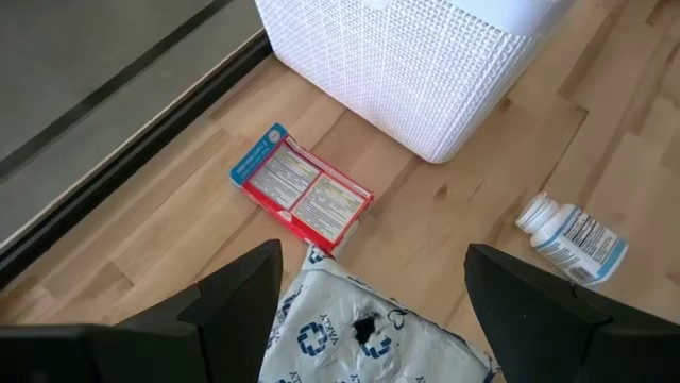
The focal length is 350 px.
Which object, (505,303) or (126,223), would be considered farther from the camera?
(126,223)

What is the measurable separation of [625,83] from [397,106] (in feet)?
1.077

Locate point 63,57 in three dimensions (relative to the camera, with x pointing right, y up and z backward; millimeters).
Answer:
(-1335, 655, -1623)

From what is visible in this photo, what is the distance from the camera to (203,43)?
66.15 inches

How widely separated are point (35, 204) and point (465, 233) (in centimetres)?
166.8

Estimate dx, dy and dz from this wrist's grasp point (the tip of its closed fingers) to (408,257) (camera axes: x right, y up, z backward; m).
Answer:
(0.056, -0.044, -0.236)

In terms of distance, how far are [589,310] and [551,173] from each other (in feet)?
1.216

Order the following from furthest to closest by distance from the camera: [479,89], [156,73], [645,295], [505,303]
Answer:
1. [156,73]
2. [645,295]
3. [479,89]
4. [505,303]

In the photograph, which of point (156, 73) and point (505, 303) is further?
point (156, 73)

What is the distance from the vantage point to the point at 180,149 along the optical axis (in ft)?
1.296

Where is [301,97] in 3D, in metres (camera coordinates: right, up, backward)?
(-0.051, 0.120, -0.423)

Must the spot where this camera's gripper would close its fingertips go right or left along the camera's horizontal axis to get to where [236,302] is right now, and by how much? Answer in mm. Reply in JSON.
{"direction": "left", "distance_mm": 32}

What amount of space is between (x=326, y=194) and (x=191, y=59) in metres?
1.609

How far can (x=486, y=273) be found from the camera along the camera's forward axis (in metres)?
0.091

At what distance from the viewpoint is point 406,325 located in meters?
0.275

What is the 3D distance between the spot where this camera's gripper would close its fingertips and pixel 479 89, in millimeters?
178

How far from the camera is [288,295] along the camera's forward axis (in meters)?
0.317

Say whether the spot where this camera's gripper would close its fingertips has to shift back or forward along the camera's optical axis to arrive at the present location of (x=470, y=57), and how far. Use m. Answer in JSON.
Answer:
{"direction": "forward", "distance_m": 0.109}

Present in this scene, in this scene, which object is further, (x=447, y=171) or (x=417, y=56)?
(x=447, y=171)

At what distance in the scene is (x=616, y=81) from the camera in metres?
0.429

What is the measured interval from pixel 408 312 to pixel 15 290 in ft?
1.244

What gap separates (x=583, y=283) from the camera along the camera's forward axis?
317mm

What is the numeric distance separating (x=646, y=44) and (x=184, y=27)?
1.875 m

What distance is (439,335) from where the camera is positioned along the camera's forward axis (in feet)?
0.895

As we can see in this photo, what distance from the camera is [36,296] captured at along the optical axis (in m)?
0.333

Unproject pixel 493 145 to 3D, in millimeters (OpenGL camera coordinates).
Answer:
(173, 58, -394)

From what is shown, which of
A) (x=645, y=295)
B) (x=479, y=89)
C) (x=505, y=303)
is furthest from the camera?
(x=645, y=295)
